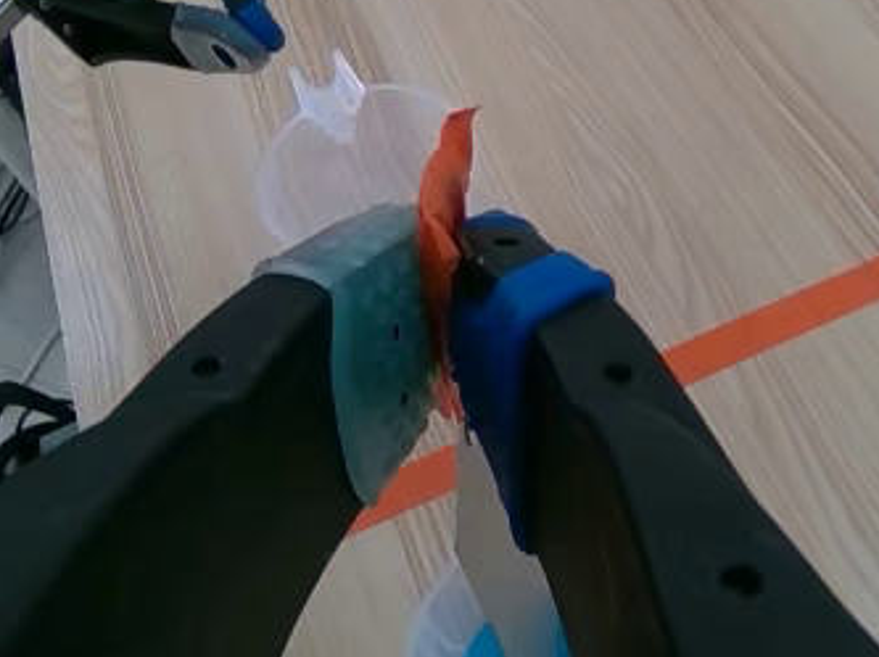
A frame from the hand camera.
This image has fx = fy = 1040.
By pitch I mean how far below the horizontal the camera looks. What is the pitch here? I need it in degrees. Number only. 60
